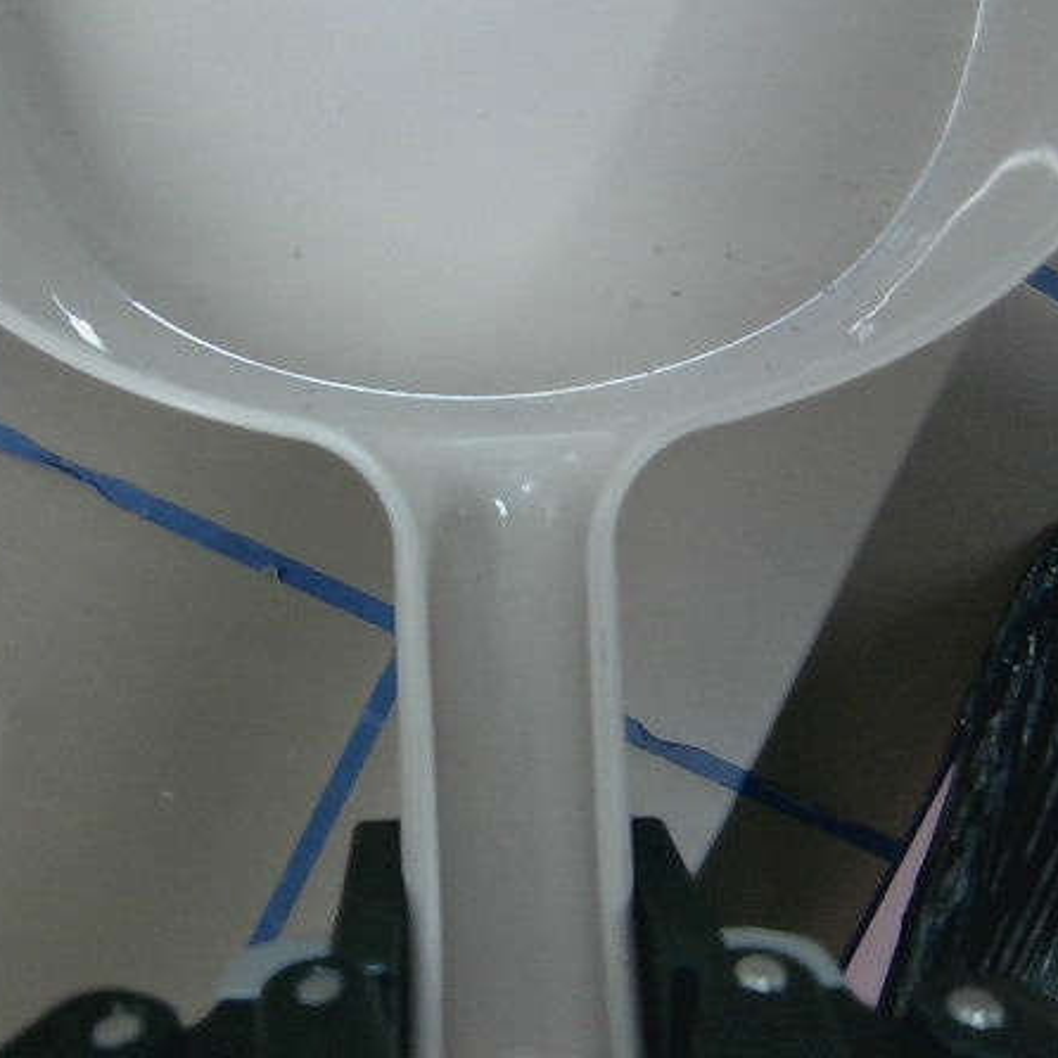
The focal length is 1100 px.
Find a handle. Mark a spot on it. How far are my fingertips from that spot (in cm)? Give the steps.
Where the fingertips would meet: pixel (508, 893), depth ≈ 16.0 cm
Handle: pixel (511, 736), depth ≈ 14.4 cm
Forward = object depth - fingertip depth = 14.4 - 16.0 = -1.6 cm
Right of the fingertips ≈ -0.1 cm
Down from the fingertips ≈ -2.6 cm
Straight-line distance = √(forward² + right² + down²) = √((-1.6)² + (-0.1)² + (-2.6)²) = 3.1 cm
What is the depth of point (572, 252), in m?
0.218
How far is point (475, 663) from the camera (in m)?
0.147
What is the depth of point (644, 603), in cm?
44.1
